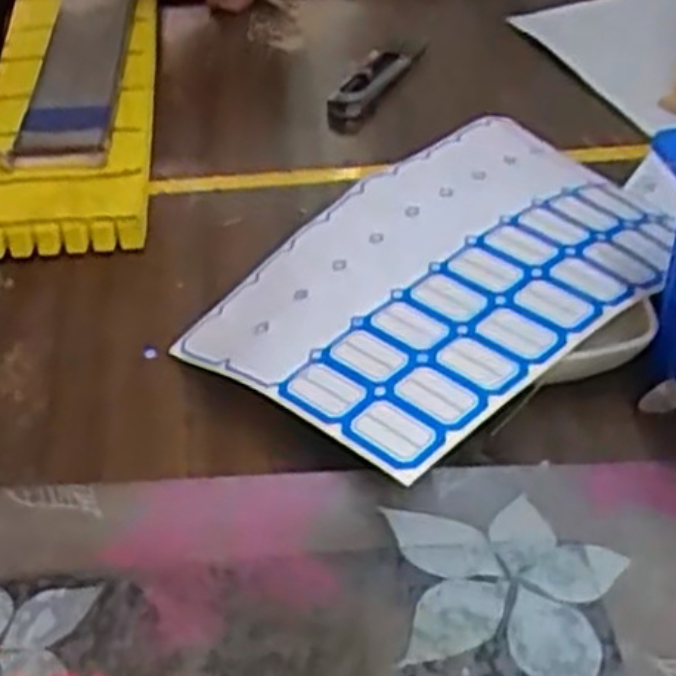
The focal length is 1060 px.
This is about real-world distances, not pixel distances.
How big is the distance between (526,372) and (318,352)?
0.220 ft

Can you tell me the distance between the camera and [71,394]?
372mm

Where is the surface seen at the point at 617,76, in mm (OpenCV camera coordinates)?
(163, -153, 643)

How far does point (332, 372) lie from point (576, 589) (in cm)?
10.1

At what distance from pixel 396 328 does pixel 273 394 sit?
1.88 inches

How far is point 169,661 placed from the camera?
0.28m

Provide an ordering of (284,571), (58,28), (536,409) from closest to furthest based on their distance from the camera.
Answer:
(284,571) < (536,409) < (58,28)

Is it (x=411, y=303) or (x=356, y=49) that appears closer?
(x=411, y=303)

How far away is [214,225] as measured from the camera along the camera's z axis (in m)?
0.46

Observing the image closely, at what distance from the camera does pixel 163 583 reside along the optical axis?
0.30 m

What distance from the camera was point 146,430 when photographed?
354 mm

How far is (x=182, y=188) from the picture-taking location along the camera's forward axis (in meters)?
0.48

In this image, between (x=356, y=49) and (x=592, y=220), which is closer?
(x=592, y=220)

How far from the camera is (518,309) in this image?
35.6 centimetres

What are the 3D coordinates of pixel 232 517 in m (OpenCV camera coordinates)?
(-0.032, 0.054, 0.313)

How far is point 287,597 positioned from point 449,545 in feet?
0.16

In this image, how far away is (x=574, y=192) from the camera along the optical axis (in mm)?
417

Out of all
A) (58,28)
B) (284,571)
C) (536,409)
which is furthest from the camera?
(58,28)

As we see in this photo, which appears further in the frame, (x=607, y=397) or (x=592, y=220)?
(x=592, y=220)

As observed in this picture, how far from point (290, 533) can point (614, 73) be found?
0.43 metres

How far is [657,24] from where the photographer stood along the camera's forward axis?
2.053 ft

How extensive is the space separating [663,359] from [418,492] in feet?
0.30

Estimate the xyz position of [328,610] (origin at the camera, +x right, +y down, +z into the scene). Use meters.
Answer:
(-0.003, 0.076, 0.289)
